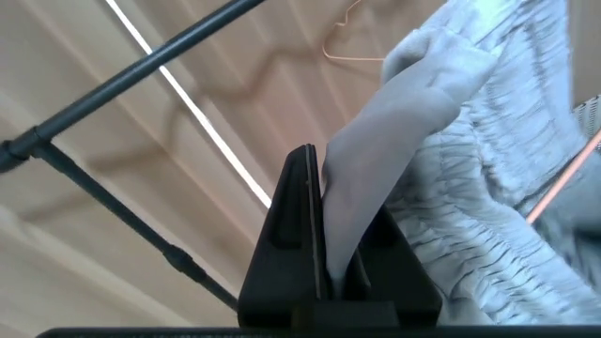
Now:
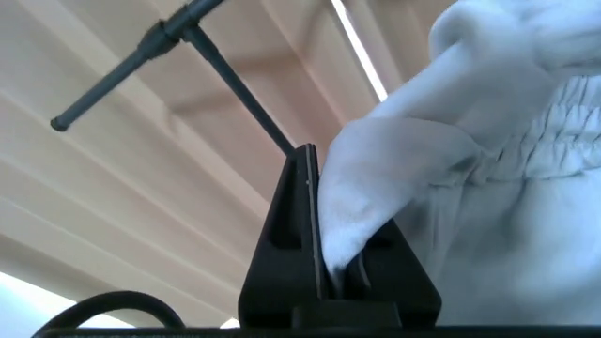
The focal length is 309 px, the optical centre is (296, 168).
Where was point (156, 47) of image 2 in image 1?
[1, 165]
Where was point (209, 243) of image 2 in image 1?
out of view
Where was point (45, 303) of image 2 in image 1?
out of view
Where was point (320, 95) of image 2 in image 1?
[191, 182]
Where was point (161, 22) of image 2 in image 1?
[6, 142]
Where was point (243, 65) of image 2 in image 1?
[107, 165]
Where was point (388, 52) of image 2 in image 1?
[243, 144]
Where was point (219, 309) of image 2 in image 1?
out of view
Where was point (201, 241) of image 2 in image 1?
out of view
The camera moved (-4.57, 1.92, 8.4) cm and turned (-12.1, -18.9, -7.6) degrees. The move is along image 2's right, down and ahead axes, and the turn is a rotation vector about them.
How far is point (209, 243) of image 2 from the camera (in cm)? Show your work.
Same point in image 1: out of view, so can't triangulate
Estimated depth ≈ 99.8 cm
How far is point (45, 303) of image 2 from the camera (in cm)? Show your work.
Same point in image 1: out of view, so can't triangulate
Estimated depth ≈ 114.1 cm
